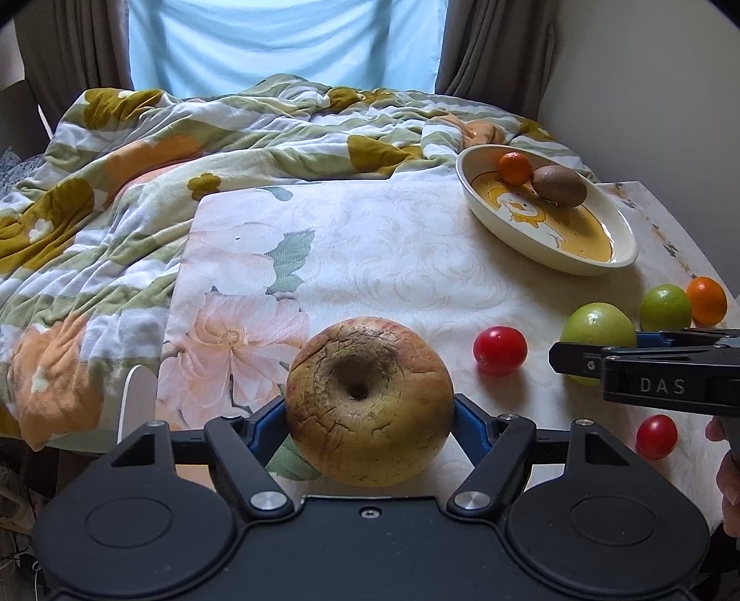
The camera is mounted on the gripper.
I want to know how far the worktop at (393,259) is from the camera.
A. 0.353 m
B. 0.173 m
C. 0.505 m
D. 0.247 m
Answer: D
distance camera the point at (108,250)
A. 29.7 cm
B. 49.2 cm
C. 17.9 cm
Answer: B
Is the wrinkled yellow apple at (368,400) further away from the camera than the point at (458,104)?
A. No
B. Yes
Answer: A
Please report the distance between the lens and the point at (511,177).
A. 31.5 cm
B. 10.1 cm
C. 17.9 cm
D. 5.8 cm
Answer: A
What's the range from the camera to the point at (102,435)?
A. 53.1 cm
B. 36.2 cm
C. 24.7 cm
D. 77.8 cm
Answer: B
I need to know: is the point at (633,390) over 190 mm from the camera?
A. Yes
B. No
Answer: B
